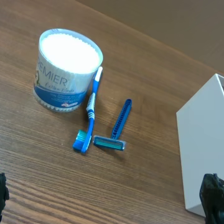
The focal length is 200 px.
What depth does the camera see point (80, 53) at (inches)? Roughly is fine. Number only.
10
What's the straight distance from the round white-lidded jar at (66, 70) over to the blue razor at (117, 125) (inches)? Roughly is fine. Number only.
5
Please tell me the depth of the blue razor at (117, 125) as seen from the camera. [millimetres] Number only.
302
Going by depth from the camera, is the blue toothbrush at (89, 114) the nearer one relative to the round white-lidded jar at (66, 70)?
no
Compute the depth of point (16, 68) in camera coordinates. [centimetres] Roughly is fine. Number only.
30
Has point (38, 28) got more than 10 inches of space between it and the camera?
yes
